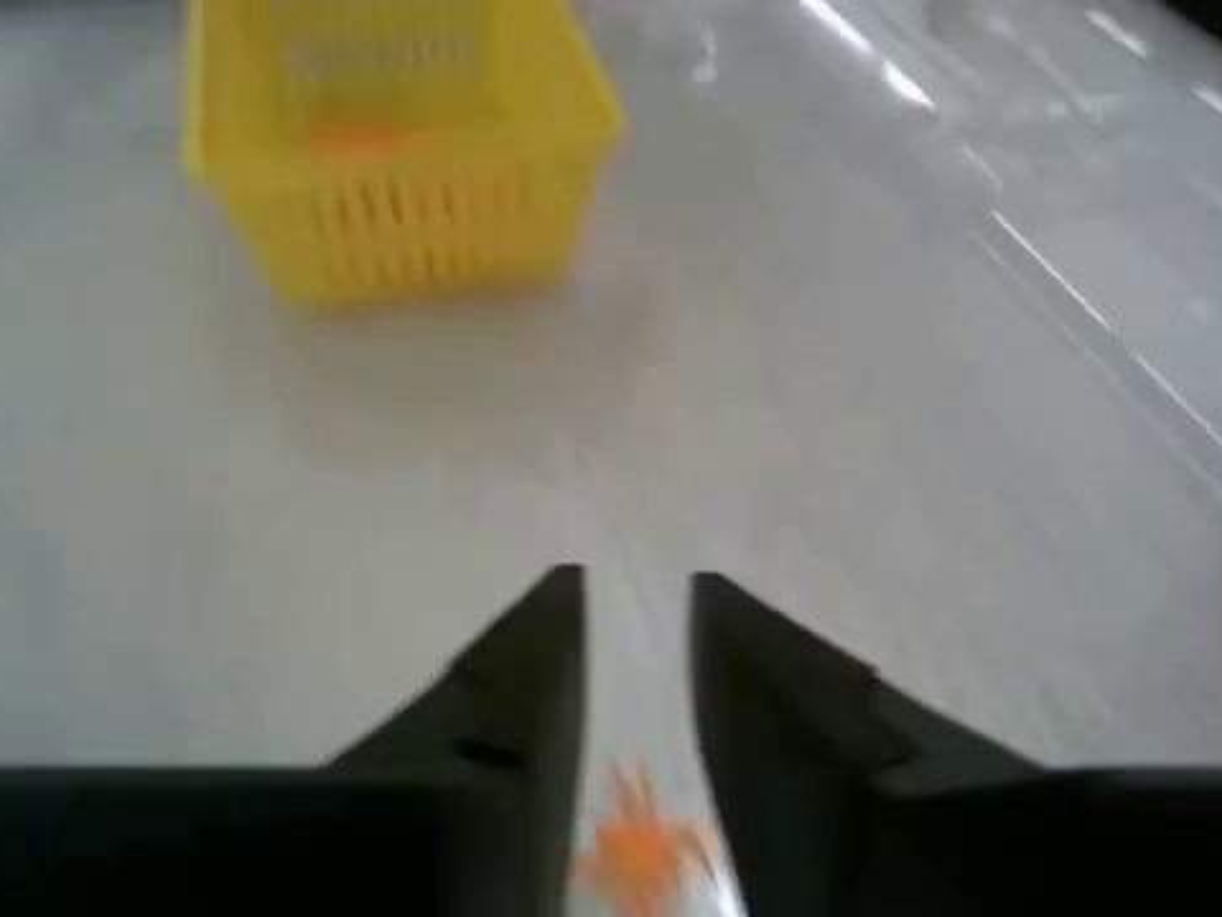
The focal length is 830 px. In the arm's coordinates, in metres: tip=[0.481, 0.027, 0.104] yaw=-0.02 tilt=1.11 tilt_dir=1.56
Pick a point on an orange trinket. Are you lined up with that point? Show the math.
Orange trinket: at (637, 844)
Where the gripper would land if lowered straight down: (629, 822)
Error right in the image ≈ 0.001 m
Error up in the image ≈ -0.004 m
Image right, in the arm's axes = (cos(yaw), sin(yaw)) = (cos(-0.02), sin(-0.02)) = (1.000, -0.020)
Image up, in the arm's axes = (-sin(yaw), cos(yaw)) = (0.020, 1.000)
Move = error right * image right + error up * image up = 0.001 * (1.000, -0.020) + (-0.004) * (0.020, 1.000) = (0.001, -0.004) m
Target = tip + move = (0.481, 0.027) + (0.001, -0.004) = (0.482, 0.023) m
Distance to move = sqrt(0.001^2 + (-0.004)^2) = 0.004 m
Lined up (within 0.02 m)? 0.004 < 0.02, so yes
